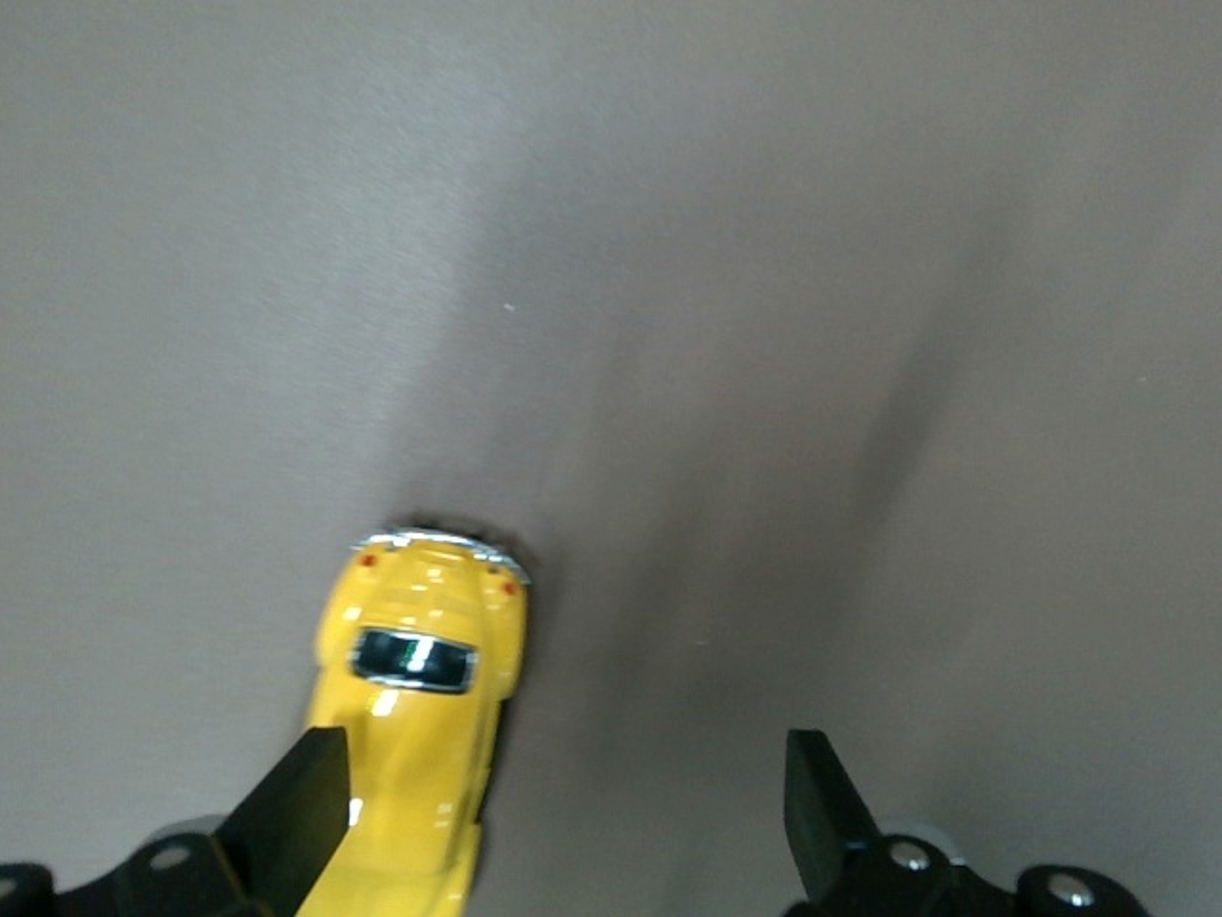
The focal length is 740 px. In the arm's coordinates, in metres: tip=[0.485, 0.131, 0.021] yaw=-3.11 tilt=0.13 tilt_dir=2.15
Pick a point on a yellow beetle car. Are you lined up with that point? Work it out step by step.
Yellow beetle car: pixel (422, 631)
Where the gripper would land: (569, 682)
Gap right in the image ≈ -0.032 m
Gap up in the image ≈ 0.027 m
Image right, in the arm's axes = (cos(yaw), sin(yaw)) = (cos(-3.11), sin(-3.11)) = (-1.000, -0.032)
Image up, in the arm's axes = (-sin(yaw), cos(yaw)) = (0.032, -1.000)
Move = gap right × image right + gap up × image up = -0.032 × (-1.000, -0.032) + 0.027 × (0.032, -1.000) = (0.033, -0.026) m
New position = tip + move = (0.485, 0.131) + (0.033, -0.026) = (0.518, 0.105) m
Distance to move = √(0.033² + (-0.026)²) = 0.042 m
Lined up (within 0.02 m)? 0.042 ≥ 0.02, so no
